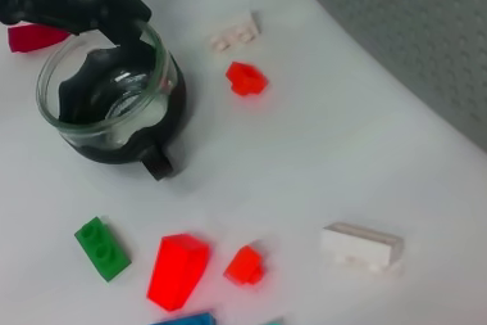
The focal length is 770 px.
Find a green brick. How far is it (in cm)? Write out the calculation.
Location: (95, 237)
Opposite edges: (89, 258), (116, 240)
Apparent size = √((116 − 89)² + (258 − 240)²) = 32 px
Actual size ≈ 1.6 cm
Distance from the camera = focal length × actual size ÷ apparent size = 770 × 1.6 ÷ 32 = 38.5 cm
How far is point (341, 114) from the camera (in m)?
0.398
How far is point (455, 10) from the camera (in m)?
0.275
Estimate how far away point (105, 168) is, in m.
0.439
